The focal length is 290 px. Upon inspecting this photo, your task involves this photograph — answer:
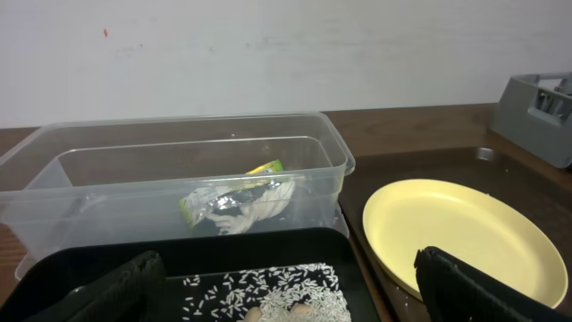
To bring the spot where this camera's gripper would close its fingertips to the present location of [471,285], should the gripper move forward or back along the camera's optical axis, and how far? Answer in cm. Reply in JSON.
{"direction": "back", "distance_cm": 3.0}

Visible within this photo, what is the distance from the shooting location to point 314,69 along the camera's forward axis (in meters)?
0.572

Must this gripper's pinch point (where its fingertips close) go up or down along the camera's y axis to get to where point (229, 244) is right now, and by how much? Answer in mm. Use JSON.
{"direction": "down", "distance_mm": 41}

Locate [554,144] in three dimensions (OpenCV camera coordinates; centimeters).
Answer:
(41.3, -2.7, 44.6)

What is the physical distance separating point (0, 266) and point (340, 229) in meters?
0.337

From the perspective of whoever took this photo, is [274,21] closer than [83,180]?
No

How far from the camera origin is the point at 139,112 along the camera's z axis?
0.558 metres

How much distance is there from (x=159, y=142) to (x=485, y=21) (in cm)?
65.5

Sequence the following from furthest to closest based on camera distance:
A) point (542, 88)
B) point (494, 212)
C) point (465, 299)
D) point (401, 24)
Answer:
point (401, 24) → point (542, 88) → point (494, 212) → point (465, 299)

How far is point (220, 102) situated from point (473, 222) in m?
0.464

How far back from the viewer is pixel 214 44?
0.520 meters

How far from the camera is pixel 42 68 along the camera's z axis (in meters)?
0.495

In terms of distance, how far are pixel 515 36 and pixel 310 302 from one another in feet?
2.298

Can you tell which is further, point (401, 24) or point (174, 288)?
point (401, 24)

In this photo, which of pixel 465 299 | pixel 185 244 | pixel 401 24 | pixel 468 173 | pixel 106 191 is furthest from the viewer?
pixel 401 24

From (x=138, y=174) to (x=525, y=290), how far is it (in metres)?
0.423

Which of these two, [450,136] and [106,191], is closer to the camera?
[106,191]

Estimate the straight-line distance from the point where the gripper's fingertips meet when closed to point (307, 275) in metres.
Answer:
0.193

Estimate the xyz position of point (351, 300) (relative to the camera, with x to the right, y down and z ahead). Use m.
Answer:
(0.054, 0.117, 0.245)

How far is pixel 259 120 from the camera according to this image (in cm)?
34.8

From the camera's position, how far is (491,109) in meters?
0.649

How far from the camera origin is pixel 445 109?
25.38 inches

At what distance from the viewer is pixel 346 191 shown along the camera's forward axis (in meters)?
0.383

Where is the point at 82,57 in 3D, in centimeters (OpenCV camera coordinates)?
(-35.5, -18.0, 49.6)

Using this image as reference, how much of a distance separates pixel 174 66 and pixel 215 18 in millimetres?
114

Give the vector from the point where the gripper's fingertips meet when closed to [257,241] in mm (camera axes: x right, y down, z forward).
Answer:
(-27, 39, 170)

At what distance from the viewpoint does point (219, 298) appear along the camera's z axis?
25.1cm
